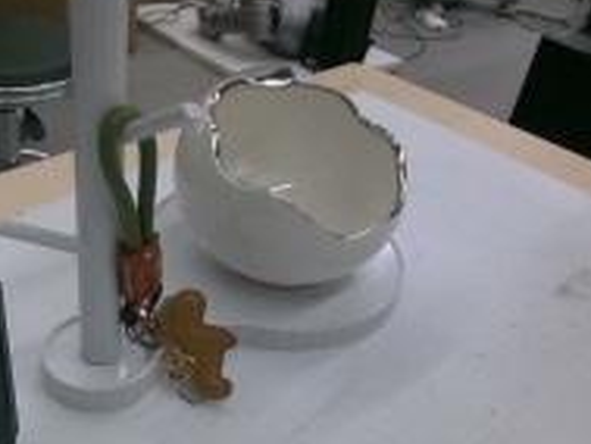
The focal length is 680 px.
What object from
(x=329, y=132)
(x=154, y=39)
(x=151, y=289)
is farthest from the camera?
(x=154, y=39)

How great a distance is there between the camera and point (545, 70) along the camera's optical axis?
218.2cm

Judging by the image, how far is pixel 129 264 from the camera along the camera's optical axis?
298mm

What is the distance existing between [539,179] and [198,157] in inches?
14.72

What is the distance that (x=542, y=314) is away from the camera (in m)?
0.453

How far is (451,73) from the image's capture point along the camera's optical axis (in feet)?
9.453

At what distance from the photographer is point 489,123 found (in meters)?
0.731

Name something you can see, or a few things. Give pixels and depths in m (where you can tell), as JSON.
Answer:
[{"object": "matt white disc", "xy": [342, 314], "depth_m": 0.396}, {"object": "glossy white bowl", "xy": [295, 186]}, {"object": "smooth white stand", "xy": [85, 139], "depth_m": 0.266}]

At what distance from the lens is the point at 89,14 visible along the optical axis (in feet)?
0.790

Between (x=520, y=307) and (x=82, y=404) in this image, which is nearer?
(x=82, y=404)

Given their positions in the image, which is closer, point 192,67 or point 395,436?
point 395,436

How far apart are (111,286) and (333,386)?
13.3cm

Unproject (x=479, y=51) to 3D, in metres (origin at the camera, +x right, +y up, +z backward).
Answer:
(0.823, 0.760, -3.181)

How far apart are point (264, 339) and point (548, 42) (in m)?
2.040

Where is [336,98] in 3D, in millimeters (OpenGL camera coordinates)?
(24, 76, -432)

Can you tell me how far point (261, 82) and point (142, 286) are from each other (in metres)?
0.154

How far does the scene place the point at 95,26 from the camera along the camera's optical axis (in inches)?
9.57

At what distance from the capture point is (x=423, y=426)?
35.0cm
